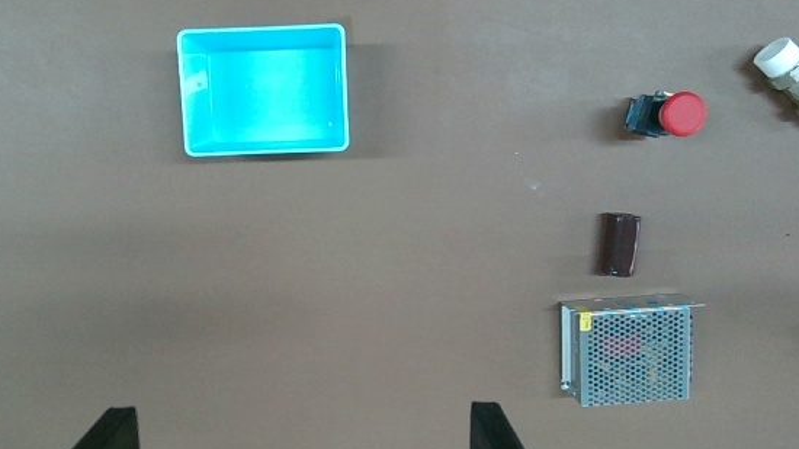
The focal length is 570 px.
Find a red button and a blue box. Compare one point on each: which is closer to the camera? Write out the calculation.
Red button: at (682, 115), depth ≈ 48.3 cm
Blue box: at (262, 89), depth ≈ 55.3 cm
Comparison: 48.3 < 55.3
Answer: red button
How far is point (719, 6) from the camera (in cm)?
54.3
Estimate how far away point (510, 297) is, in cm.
58.2
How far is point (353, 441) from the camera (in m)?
0.603
